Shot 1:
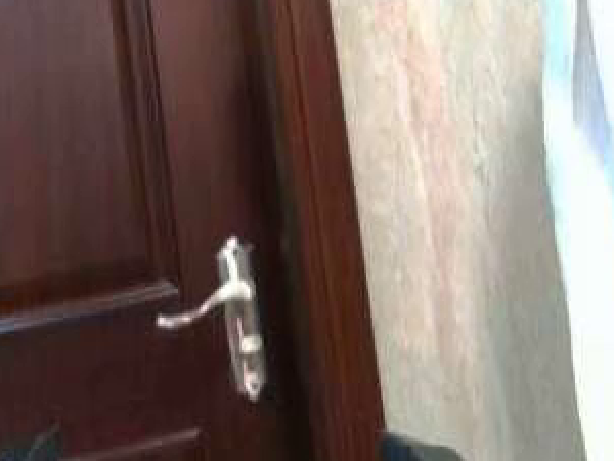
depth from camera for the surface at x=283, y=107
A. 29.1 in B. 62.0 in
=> A
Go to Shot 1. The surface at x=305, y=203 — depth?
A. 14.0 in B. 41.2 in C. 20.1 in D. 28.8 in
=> D
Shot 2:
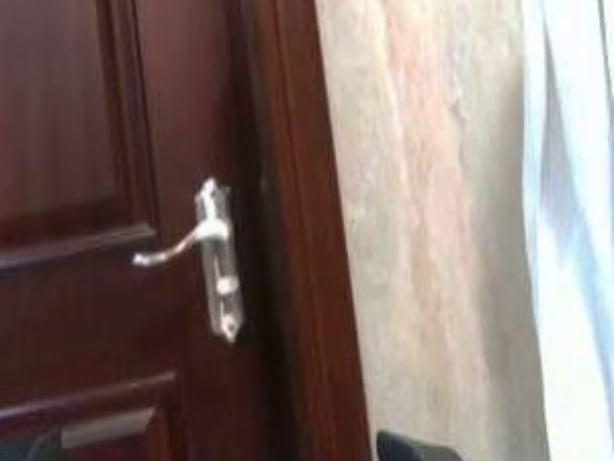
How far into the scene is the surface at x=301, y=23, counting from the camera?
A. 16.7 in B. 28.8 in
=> B
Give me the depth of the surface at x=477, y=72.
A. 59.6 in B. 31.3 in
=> B
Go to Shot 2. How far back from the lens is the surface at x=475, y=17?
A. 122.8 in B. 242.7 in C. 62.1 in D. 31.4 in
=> D
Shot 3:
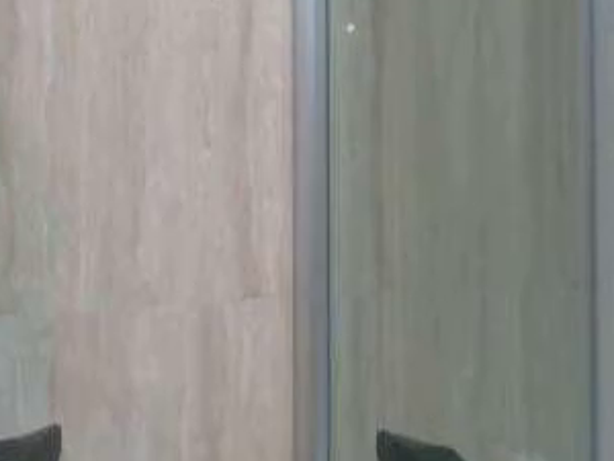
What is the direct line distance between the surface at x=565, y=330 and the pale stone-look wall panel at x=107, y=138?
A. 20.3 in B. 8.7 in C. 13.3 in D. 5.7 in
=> A
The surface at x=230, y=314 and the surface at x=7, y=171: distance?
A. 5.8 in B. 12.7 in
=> B
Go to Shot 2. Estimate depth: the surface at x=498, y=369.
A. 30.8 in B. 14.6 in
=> A
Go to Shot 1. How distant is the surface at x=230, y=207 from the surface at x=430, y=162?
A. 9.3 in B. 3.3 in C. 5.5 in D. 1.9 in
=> A
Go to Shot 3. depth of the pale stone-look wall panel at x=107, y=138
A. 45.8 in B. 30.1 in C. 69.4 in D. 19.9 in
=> B
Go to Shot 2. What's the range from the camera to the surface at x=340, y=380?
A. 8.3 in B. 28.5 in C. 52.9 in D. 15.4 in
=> B
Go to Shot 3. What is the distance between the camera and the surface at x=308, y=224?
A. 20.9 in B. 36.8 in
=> B
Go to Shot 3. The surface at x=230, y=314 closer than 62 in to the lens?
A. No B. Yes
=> B
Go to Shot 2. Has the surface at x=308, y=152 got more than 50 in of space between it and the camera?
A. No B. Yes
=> A
